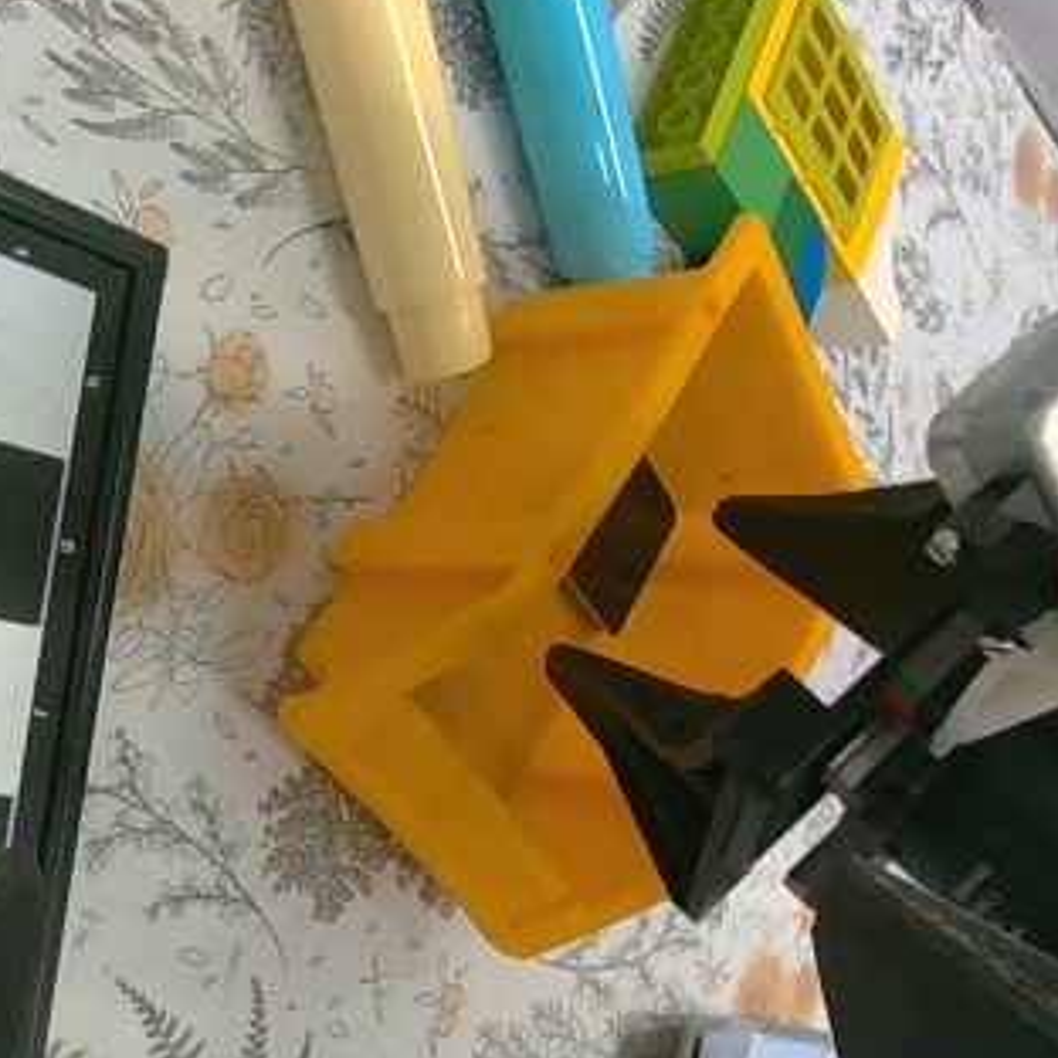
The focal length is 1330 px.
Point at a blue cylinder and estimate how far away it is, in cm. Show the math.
Position in the image: (554, 76)
Edge pixels: (513, 97), (621, 70)
Size in pixels = sqrt((621 - 513)^2 + (97 - 70)^2) = 111 px
Physical size: about 3.2 cm
Distance = focal length * physical size / size in pixels = 1330 * 3.2 / 111 = 38.3 cm
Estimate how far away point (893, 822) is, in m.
0.255
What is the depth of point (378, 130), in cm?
32.6
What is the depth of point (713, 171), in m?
0.421
